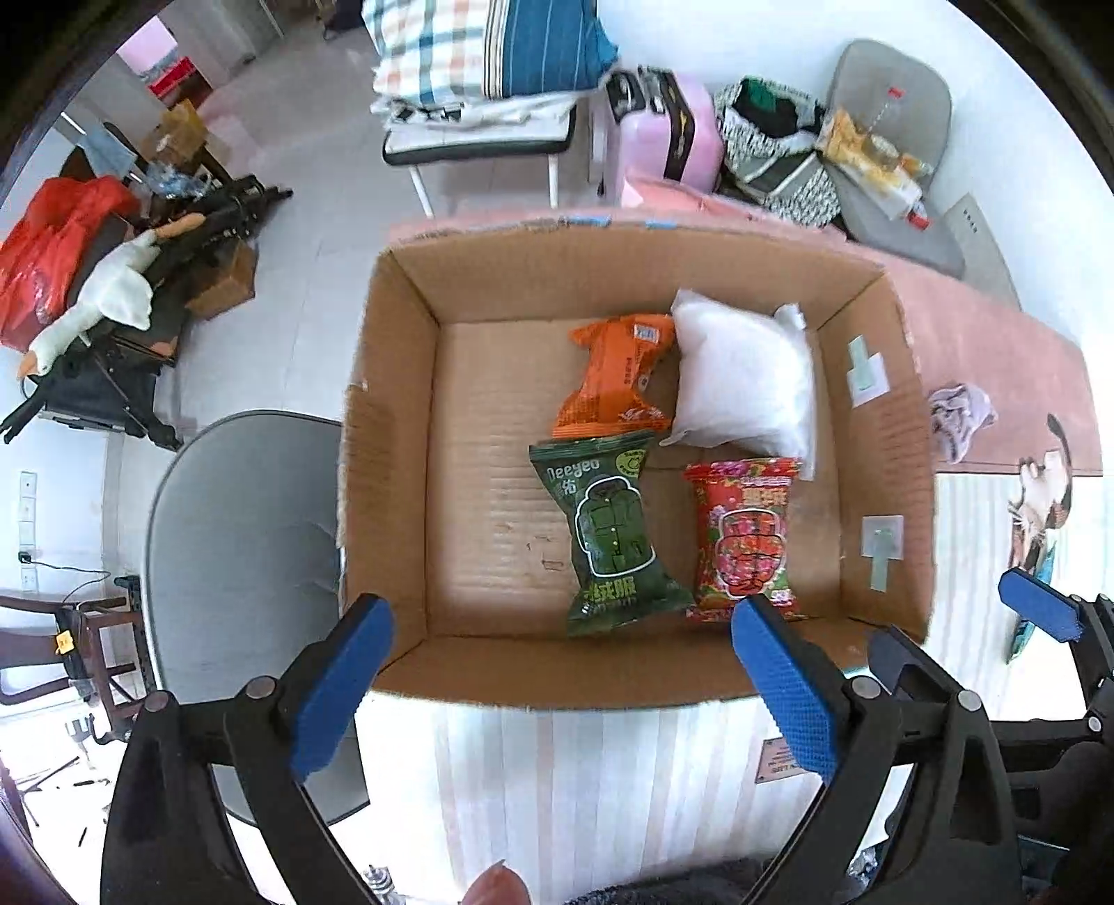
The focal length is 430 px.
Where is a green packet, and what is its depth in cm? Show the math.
Pixel: (590, 479)
Edge pixels: (591, 439), (631, 621)
Size in pixels = √((631 - 591)² + (621 - 439)²) = 186 px
Real size ≈ 11.9 cm
Distance from the camera = focal length × real size / size in pixels = 430 × 11.9 / 186 = 27.5 cm
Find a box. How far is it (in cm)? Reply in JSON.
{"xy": [470, 363], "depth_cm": 31.2}
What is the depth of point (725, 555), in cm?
25.5
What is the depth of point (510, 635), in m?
0.286
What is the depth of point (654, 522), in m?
0.294
